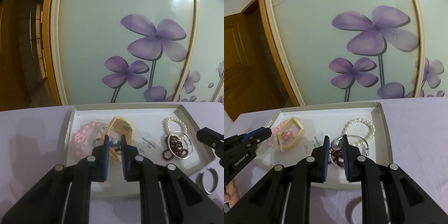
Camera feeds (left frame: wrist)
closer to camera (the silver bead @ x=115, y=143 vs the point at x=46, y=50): The silver bead @ x=115, y=143.
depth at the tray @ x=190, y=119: 8.9 inches.
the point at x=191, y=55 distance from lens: 19.2 inches.
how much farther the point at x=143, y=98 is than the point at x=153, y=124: 18.9 inches.
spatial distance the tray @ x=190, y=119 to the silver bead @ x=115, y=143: 9.2 inches.
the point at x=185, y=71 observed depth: 22.8 inches.
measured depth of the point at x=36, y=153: 6.3 inches.
